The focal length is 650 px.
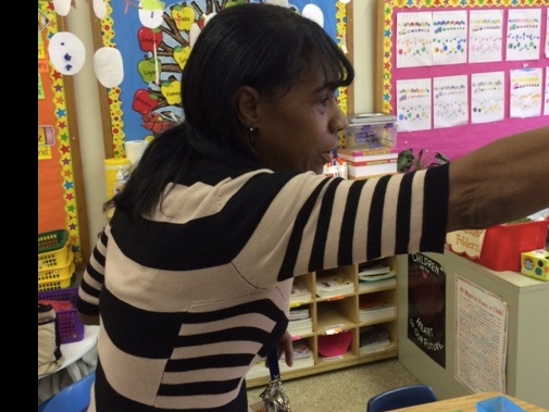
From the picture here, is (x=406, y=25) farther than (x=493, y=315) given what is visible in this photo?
Yes

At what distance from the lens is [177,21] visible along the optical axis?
10.5 feet

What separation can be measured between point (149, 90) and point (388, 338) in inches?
70.8

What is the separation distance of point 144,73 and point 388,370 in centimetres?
194

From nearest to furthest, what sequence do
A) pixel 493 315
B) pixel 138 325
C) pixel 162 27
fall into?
pixel 138 325
pixel 493 315
pixel 162 27

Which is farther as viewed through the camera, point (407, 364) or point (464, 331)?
point (407, 364)

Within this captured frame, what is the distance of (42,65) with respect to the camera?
3092 mm

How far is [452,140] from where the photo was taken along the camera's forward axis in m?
3.75

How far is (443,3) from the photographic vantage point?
355cm

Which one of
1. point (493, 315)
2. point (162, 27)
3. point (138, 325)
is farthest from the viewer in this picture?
point (162, 27)

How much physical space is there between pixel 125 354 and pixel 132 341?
0.09 ft

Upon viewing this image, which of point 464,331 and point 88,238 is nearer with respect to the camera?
point 464,331

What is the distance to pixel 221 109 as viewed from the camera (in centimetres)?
89

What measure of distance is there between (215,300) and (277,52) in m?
0.34

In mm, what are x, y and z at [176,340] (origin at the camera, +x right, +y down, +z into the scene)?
(-121, 167, 821)

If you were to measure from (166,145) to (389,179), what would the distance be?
375 millimetres

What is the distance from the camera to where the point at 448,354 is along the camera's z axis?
2918 mm

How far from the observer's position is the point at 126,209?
2.87 ft

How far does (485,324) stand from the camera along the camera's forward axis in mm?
2580

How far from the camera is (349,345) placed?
3456mm

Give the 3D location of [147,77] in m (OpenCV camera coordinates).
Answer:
(-0.62, -0.63, 3.20)

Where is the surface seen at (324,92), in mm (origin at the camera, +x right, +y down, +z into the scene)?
(70, -157, 901)

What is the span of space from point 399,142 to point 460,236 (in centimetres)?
104
